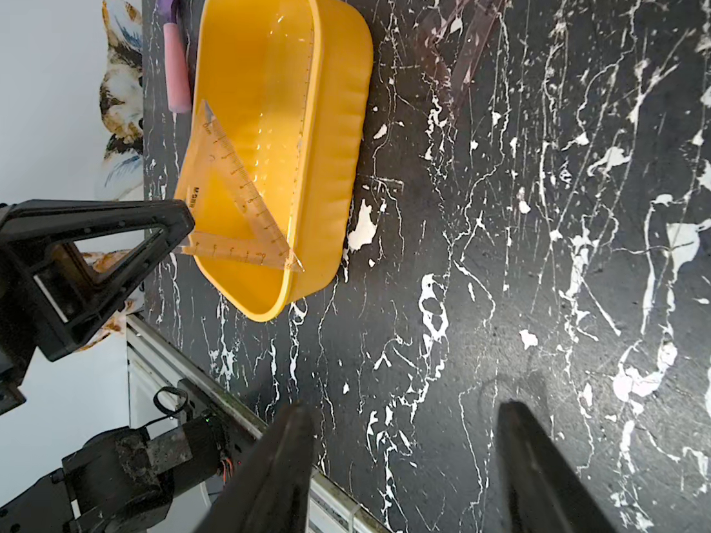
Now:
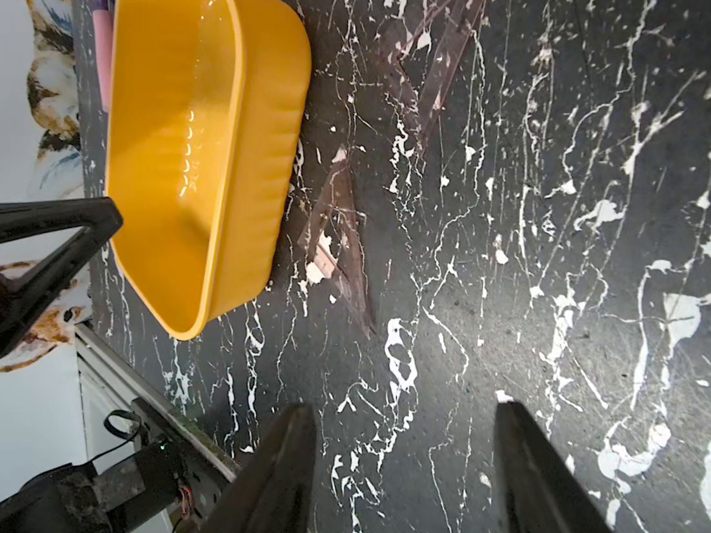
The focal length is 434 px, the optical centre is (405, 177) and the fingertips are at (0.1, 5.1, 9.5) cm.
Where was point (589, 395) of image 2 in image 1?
[604, 325]
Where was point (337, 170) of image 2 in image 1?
[378, 145]
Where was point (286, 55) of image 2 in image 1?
[354, 43]
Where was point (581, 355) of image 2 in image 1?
[596, 288]
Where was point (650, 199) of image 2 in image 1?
[652, 142]
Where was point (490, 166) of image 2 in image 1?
[514, 128]
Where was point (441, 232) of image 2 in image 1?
[471, 191]
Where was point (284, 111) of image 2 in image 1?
[353, 93]
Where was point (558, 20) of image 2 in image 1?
out of view
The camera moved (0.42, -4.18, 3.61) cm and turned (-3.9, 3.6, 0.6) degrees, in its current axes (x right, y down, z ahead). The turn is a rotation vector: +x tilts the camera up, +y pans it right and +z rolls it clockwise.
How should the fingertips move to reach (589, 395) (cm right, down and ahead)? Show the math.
In image 1: (604, 325)
Lens distortion: small
Without the rotation = (604, 325) rotated by (3.9, -3.6, -0.6) degrees = (570, 288)
Parallax in y = 288 − 395 = -107 px
Pixels from centre = 288 − 177 = 111 px
Depth = (focal length × move down − pixels from centre × move ahead) ÷ parallax = (434 × (-4.18) − 111 × 3.61) ÷ (-107) = (-1814.12 − 400.71) ÷ (-107) = -2214.83 ÷ (-107) = 20.7 cm
Right of the camera ≈ 8.8 cm
Down from the camera ≈ 9.7 cm
From the fingertips = (right, down, depth) − fingertips = (8.8, 9.7, 20.7) − (0.1, 5.1, 9.5) = (8.7, 4.6, 11.2) cm
Between the fingers? no
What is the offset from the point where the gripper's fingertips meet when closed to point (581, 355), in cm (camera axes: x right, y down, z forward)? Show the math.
In image 1: (596, 288)
Lens distortion: small
Without the rotation = (596, 288) rotated by (3.9, -3.6, -0.6) degrees = (563, 253)
Parallax in y = 253 − 355 = -102 px
Pixels from centre = 253 − 177 = 76 px
Depth = (focal length × move down − pixels from centre × move ahead) ÷ parallax = (434 × (-4.18) − 76 × 3.61) ÷ (-102) = (-1814.12 − 274.36) ÷ (-102) = -2088.48 ÷ (-102) = 20.5 cm
Right of the camera ≈ 8.3 cm
Down from the camera ≈ 7.8 cm
From the fingertips = (right, down, depth) − fingertips = (8.3, 7.8, 20.5) − (0.1, 5.1, 9.5) = (8.2, 2.7, 11.0) cm
Between the fingers? no
